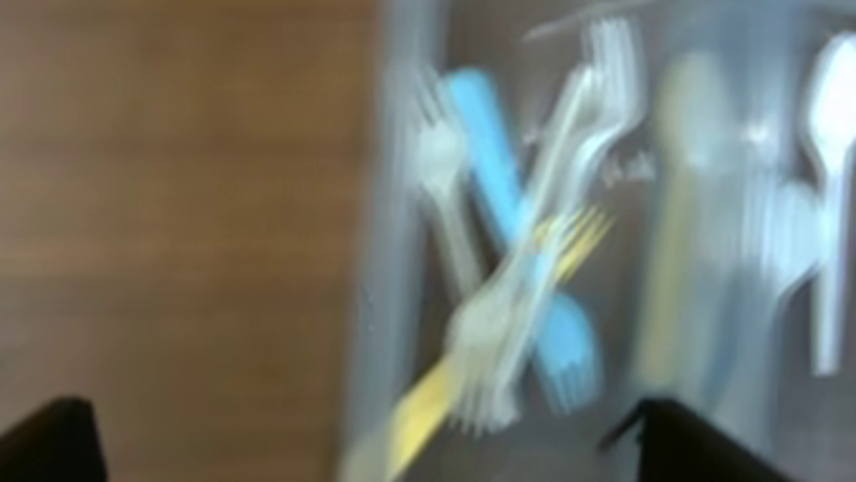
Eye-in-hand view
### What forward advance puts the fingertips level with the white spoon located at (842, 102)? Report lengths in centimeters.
Approx. 30.0 centimeters.

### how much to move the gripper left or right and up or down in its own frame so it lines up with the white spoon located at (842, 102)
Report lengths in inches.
9.1 inches to the right; 3.3 inches down.

